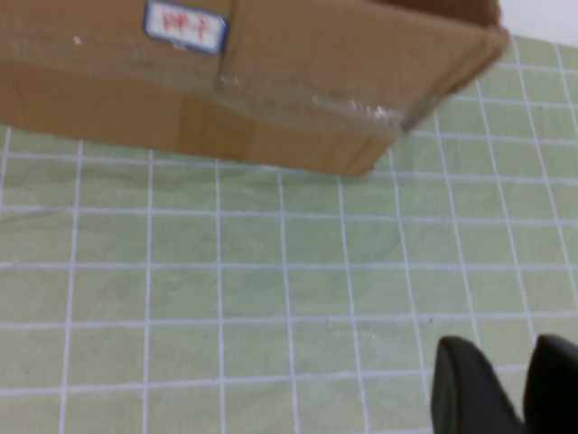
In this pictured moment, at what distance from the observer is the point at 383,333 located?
400 mm

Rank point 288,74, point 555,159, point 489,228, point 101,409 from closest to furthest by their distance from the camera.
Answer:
point 288,74 < point 101,409 < point 489,228 < point 555,159

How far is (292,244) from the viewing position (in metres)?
0.41

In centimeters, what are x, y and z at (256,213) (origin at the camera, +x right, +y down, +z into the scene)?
(-2.3, -1.1, 41.1)

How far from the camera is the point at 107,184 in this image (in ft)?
1.28

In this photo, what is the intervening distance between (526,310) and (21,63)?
0.40 metres

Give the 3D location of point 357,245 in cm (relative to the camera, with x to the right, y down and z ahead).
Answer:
(5.4, 1.3, 42.1)

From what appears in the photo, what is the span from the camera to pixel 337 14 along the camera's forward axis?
26.0 cm

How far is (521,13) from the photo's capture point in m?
0.53

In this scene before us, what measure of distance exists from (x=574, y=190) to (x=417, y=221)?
0.531ft

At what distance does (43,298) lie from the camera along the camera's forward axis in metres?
0.35

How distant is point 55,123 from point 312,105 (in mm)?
182

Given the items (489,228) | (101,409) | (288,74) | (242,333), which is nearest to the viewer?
(288,74)

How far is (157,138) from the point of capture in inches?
15.40

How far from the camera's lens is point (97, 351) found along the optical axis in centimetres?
35.1

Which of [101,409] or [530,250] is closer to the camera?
[101,409]

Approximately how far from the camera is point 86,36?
29.0 centimetres

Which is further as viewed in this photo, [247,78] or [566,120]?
[566,120]

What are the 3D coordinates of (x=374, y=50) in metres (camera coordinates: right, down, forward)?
(0.044, -0.091, 0.280)

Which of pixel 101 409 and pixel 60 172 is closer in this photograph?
pixel 101 409

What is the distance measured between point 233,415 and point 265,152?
7.26 inches

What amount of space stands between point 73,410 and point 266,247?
165 millimetres

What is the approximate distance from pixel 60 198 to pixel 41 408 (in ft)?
0.45
